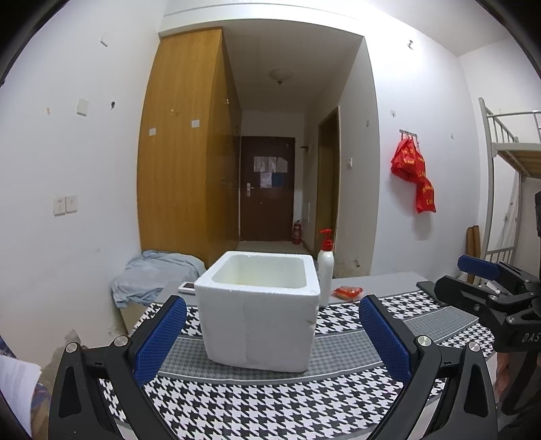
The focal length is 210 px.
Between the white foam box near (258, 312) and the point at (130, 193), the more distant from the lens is the point at (130, 193).
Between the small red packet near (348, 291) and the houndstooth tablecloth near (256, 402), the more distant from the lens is the small red packet.
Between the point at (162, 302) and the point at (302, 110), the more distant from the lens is the point at (302, 110).
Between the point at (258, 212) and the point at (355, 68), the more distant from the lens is the point at (258, 212).
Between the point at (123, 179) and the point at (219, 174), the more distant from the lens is the point at (219, 174).
